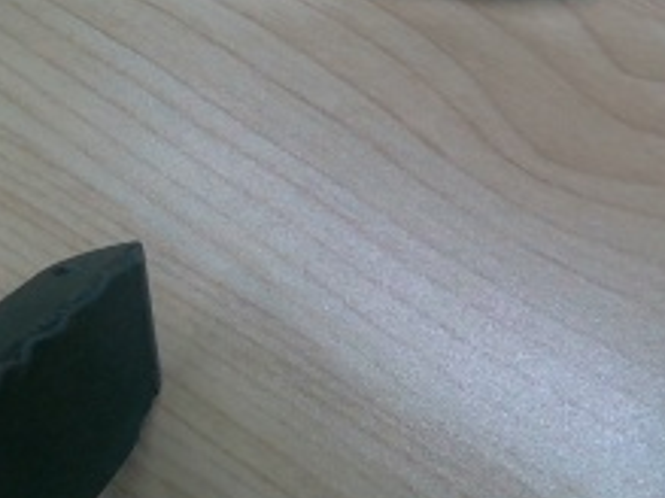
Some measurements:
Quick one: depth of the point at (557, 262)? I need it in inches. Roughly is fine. Around 4 inches.
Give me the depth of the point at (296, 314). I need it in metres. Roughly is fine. I'd say 0.10 metres.
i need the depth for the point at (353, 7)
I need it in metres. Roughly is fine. 0.13 metres.
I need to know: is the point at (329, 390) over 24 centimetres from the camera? No
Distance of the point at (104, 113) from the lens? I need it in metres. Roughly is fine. 0.12 metres or so.
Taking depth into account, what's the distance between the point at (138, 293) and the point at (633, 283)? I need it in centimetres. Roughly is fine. About 7 centimetres.
